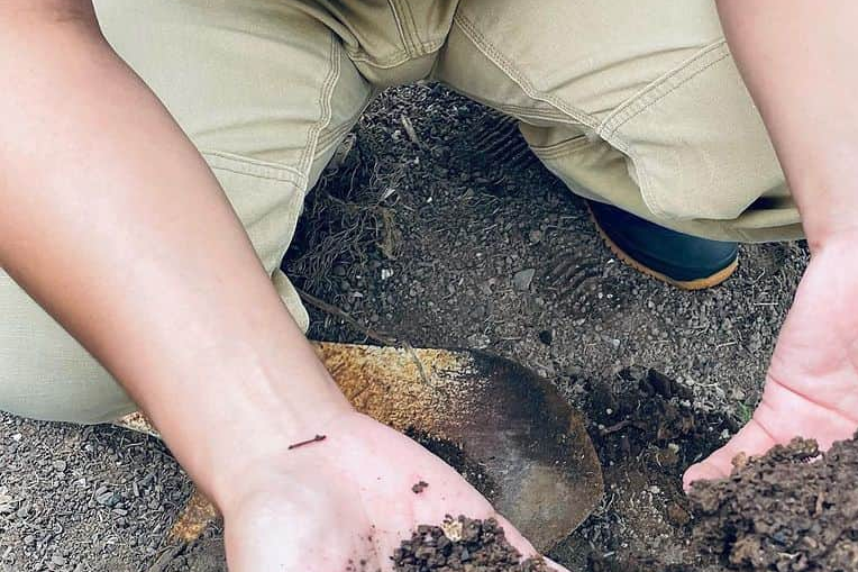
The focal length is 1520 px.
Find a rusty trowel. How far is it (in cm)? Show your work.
Pixel: (464, 433)
Edges: (128, 419), (596, 455)
Apparent span = √((596 − 128)² + (455 − 419)²) = 469 px
Actual span ≈ 22.5 cm
Depth = focal length × actual span ÷ apparent span = 1520 × 22.5 ÷ 469 = 72.9 cm
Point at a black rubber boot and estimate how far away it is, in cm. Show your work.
Pixel: (663, 250)
Edges: (583, 202), (731, 275)
Apparent span = √((731 − 583)² + (275 − 202)²) = 165 px
Actual span ≈ 8.8 cm
Depth = focal length × actual span ÷ apparent span = 1520 × 8.8 ÷ 165 = 81.1 cm
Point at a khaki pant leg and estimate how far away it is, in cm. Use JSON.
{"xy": [646, 42], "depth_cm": 67.5}
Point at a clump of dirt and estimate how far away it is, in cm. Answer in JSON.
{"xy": [852, 566], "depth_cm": 54.0}
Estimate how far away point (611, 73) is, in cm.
68.2
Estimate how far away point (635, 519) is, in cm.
74.3
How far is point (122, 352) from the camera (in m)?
0.549
